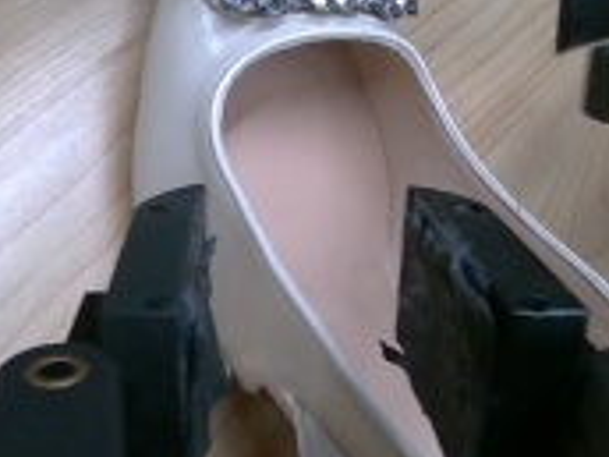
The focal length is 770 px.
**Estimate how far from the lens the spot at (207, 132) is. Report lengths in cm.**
16.1 centimetres

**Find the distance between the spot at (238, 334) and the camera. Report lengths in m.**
0.158 metres

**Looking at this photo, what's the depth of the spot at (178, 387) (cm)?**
7.6 centimetres

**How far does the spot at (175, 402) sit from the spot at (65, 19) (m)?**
0.154 metres

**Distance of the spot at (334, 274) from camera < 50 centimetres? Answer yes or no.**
yes

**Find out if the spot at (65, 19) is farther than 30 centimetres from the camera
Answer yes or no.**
no

